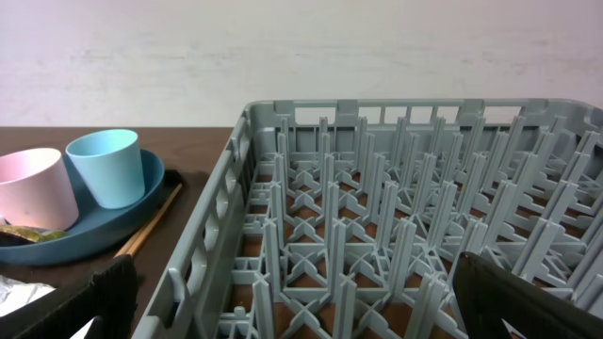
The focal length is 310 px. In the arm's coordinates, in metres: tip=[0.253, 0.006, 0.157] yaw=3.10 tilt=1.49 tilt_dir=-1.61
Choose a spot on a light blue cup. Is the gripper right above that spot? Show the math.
Light blue cup: at (107, 173)
Where the gripper would land: below the image
Gap right in the image: about -0.223 m
Gap up in the image: about 0.230 m
Image right, in the arm's axes = (cos(yaw), sin(yaw)) = (cos(3.10), sin(3.10)) = (-0.999, 0.042)
Image up, in the arm's axes = (-sin(yaw), cos(yaw)) = (-0.042, -0.999)
Move = gap right * image right + gap up * image up = -0.223 * (-0.999, 0.042) + 0.230 * (-0.042, -0.999) = (0.213, -0.239) m
Target = tip + move = (0.253, 0.006) + (0.213, -0.239) = (0.466, -0.233) m
Distance to move = sqrt(0.213^2 + (-0.239)^2) = 0.320 m
Lined up (within 0.02 m)? 0.320 >= 0.02, so no
